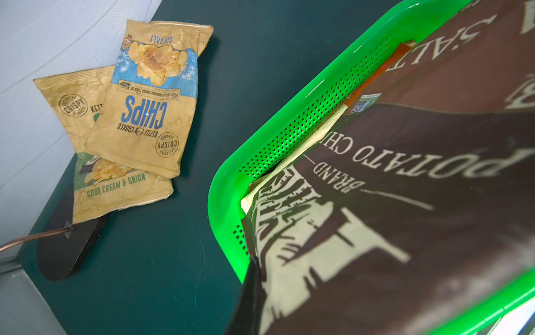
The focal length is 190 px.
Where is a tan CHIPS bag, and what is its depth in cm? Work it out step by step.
Pixel: (138, 136)
Opposite edges: (130, 165), (166, 21)
Size in the image = sqrt((166 - 130)^2 + (165 - 21)^2) = 148 px
True size ≈ 26.0 cm
Depth = focal length * true size / size in the image = 190 * 26.0 / 148 = 33.4 cm
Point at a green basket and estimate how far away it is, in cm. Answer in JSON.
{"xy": [409, 22], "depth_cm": 21.1}
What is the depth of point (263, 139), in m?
0.234
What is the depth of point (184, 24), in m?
0.346
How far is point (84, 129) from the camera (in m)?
0.375
